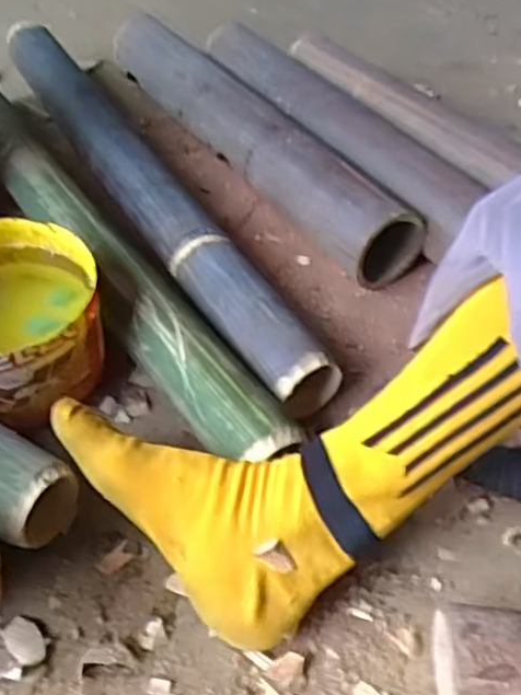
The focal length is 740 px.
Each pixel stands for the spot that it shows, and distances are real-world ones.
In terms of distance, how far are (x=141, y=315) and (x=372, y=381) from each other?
20.0 cm

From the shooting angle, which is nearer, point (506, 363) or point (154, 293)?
point (506, 363)

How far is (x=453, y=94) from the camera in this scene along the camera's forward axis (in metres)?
0.98

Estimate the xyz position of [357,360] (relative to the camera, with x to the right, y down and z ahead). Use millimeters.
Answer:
(83, 11, 640)

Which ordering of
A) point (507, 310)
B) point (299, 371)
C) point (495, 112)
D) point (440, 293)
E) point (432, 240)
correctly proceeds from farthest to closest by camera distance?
point (495, 112) > point (432, 240) > point (299, 371) > point (440, 293) > point (507, 310)

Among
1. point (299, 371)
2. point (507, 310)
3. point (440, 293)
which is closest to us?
point (507, 310)

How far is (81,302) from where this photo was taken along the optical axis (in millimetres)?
646

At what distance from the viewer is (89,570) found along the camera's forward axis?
20.74 inches

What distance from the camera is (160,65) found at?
0.85 meters

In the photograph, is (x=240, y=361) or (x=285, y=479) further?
(x=240, y=361)

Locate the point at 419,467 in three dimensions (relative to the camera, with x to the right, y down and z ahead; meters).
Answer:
(0.099, 0.075, 0.467)

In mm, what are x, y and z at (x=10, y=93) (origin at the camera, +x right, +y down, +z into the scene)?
(-329, -334, 970)

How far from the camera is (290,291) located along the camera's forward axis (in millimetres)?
699

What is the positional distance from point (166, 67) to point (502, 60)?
46.4 cm

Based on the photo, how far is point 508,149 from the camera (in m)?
0.75

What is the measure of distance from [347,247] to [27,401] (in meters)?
0.30

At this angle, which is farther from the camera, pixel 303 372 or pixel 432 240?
pixel 432 240

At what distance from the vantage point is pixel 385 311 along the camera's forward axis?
0.69 m

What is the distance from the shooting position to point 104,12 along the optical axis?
41.25 inches

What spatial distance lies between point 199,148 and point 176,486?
47.9 centimetres

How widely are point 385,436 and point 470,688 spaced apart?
148mm

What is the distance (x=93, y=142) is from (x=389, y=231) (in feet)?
1.09

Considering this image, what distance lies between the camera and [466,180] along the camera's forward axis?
69.7 cm
